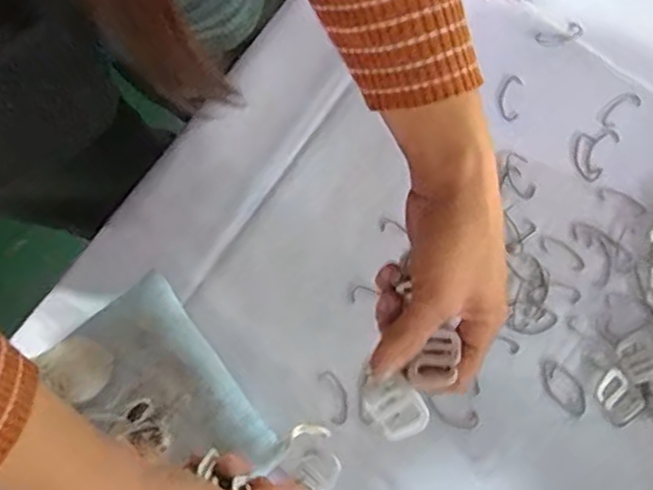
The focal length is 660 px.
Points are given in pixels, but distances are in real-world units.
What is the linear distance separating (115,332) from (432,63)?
0.966 ft

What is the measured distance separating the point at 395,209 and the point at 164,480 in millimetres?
258

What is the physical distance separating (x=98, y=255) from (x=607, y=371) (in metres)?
0.39

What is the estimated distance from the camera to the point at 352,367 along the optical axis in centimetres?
47.9

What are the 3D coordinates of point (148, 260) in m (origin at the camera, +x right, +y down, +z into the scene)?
(-0.136, 0.012, 0.513)

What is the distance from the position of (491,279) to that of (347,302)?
0.18 meters

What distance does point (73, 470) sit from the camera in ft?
1.04

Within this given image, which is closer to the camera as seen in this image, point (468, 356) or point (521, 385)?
point (468, 356)

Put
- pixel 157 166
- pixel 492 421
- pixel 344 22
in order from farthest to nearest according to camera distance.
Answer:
pixel 157 166 → pixel 492 421 → pixel 344 22

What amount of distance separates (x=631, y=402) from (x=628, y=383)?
0.046 feet

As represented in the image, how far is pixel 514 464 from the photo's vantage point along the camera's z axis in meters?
0.46

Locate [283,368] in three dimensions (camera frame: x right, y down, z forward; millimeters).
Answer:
(-32, 91, 484)

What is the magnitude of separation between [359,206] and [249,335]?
0.423 ft

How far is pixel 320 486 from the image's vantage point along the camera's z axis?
38.9cm

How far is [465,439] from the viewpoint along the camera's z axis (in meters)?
0.47

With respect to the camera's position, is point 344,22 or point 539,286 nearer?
point 344,22

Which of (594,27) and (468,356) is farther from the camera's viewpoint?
(594,27)

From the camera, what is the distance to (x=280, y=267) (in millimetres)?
505

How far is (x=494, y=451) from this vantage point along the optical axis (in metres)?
0.46

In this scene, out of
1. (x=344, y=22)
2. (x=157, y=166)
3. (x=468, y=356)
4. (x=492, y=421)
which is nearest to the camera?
(x=344, y=22)

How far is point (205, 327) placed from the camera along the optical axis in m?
0.50

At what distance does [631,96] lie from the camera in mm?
510

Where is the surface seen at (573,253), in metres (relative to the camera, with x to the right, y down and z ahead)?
(0.187, 0.006, 0.488)
